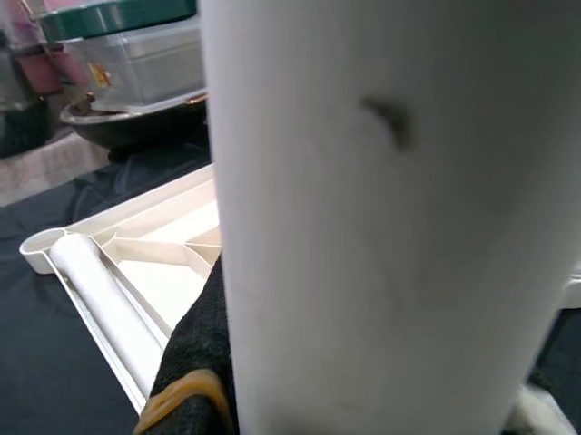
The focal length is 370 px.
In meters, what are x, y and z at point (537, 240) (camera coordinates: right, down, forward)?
(0.032, 0.004, 0.047)

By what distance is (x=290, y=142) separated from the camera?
0.047 m

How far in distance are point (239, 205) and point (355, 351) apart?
2.8 centimetres

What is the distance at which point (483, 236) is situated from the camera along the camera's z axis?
4.6 cm

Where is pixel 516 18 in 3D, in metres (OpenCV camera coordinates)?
(0.022, -0.019, 0.036)

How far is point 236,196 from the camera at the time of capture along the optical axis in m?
0.055

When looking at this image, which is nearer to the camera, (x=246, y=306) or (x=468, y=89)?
(x=468, y=89)

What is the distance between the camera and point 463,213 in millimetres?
44

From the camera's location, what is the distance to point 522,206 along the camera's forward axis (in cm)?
4.4

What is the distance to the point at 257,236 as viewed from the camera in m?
0.055

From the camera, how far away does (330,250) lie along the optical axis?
0.164 feet

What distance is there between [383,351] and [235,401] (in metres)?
0.031

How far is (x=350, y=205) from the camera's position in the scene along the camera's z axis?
47mm

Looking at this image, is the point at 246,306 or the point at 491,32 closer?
the point at 491,32

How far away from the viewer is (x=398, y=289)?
4.9cm

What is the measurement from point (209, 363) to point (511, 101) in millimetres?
61

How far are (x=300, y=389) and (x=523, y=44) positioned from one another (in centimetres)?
5.6

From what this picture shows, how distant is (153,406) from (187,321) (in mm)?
16

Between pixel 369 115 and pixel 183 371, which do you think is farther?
pixel 183 371

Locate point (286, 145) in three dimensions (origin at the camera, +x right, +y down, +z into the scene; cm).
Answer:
(-0.1, -0.9, 4.8)
